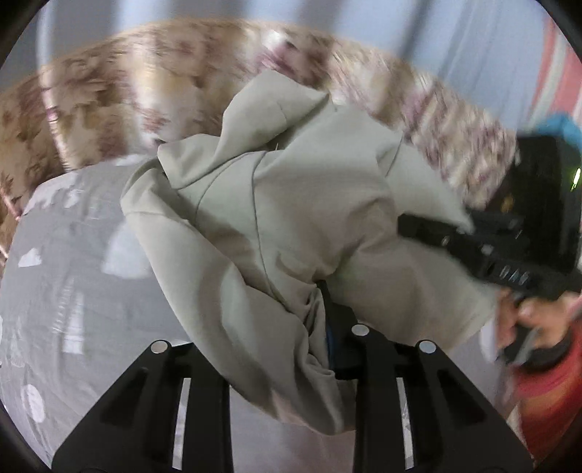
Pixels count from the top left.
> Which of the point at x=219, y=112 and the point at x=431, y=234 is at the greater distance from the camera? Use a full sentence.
Checking the point at x=219, y=112 against the point at x=431, y=234, the farther from the camera turns out to be the point at x=219, y=112.
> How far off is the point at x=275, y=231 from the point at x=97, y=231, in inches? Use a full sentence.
The estimated distance from the point at x=275, y=231 to the point at x=97, y=231 is 11.8 inches.
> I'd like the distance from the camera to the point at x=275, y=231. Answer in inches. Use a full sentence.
The depth of the point at x=275, y=231 is 3.7 inches.
